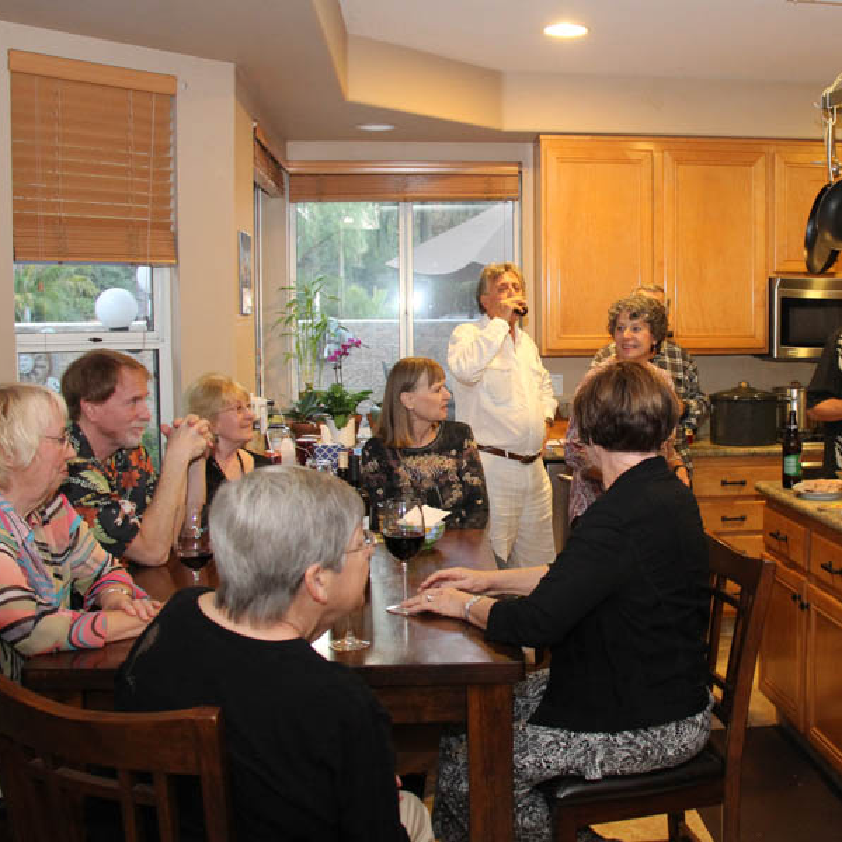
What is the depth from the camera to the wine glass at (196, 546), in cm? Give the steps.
Opposite edges: (189, 515), (199, 584)
True size across the line of sight ≈ 13.6 cm
Apparent size = √((199 − 189)² + (584 − 515)²) = 70 px
Focal length ≈ 1040 px
Distance = focal length × true size / apparent size = 1040 × 13.6 / 70 = 202.1 cm
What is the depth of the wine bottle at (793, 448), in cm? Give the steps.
Opposite edges: (791, 408), (791, 488)
True size across the line of sight ≈ 26.4 cm
Apparent size = 488 − 408 = 80 px
Distance = focal length × true size / apparent size = 1040 × 26.4 / 80 = 343.2 cm
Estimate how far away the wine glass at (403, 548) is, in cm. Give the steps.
Opposite edges: (386, 501), (406, 597)
True size across the line of sight ≈ 19.4 cm
Apparent size = √((406 − 386)² + (597 − 501)²) = 98 px
Distance = focal length × true size / apparent size = 1040 × 19.4 / 98 = 205.9 cm
